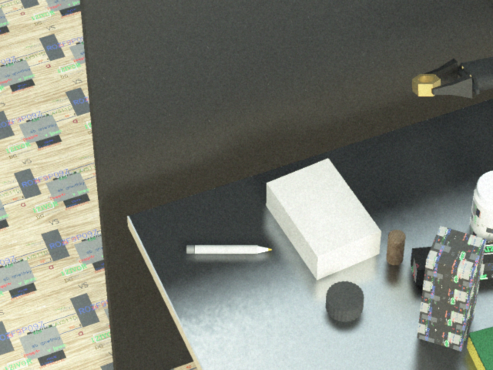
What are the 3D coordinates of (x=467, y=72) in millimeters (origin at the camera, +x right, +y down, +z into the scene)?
(344, -175, 2943)

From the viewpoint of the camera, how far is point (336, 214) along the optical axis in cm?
303.7

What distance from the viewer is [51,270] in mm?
3860

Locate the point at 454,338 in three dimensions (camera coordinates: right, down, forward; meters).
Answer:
(0.321, 0.237, 2.920)

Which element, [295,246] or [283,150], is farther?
[283,150]

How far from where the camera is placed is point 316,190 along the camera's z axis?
10.068 ft

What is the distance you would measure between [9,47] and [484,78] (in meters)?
1.628

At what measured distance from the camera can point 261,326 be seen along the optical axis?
2.970 metres

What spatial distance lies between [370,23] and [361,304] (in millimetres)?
507

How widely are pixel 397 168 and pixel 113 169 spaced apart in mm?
480

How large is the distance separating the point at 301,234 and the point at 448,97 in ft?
1.792

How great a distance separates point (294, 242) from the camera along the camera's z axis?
3.061 metres

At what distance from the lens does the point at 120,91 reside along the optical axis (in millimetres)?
3052

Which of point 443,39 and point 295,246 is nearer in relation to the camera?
point 295,246

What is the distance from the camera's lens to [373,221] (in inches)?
119.20

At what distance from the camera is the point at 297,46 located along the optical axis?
3148 millimetres

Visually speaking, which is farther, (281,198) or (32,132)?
(32,132)
